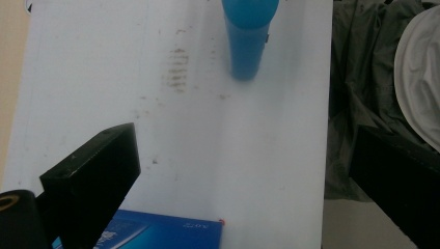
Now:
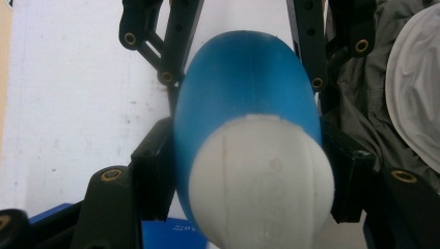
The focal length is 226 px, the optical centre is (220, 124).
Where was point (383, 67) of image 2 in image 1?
[390, 65]
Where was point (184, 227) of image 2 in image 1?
[194, 225]
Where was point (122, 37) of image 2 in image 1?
moved
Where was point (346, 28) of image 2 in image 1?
moved
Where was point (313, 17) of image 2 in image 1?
moved
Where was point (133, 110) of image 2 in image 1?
[142, 105]
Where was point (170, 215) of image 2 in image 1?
[179, 214]
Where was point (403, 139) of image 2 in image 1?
[418, 135]
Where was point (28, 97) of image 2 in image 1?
[39, 94]
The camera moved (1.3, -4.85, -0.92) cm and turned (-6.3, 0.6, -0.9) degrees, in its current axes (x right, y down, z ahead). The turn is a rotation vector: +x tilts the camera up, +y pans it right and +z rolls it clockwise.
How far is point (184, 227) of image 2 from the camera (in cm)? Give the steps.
In image 1: (194, 225)
Lens distortion: small
Corrected for the turn = (194, 225) rotated by (6.3, -0.6, 0.9) degrees = (191, 196)
Shift in y = 196 - 227 = -31 px
Pixels from centre = 196 - 124 = 72 px
Depth = (focal length × move down - pixels from centre × move ahead) / shift = (226 × (-4.85) - 72 × (-0.92)) / (-31) = (-1096.1 - (-66.24)) / (-31) = -1029.86 / (-31) = 33.2 cm
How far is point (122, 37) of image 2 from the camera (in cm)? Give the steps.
In image 1: it moved, so can't triangulate
Depth by eye ≈ 9.7 cm
